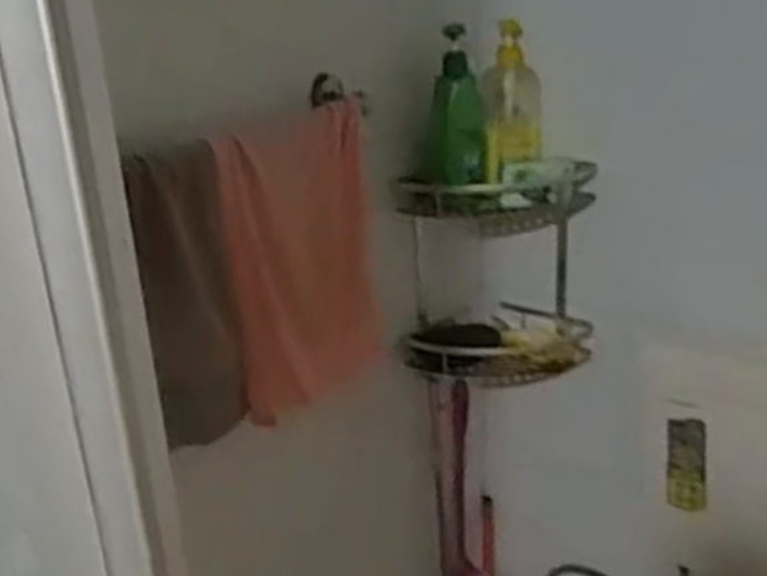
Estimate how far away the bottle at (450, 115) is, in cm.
140.8
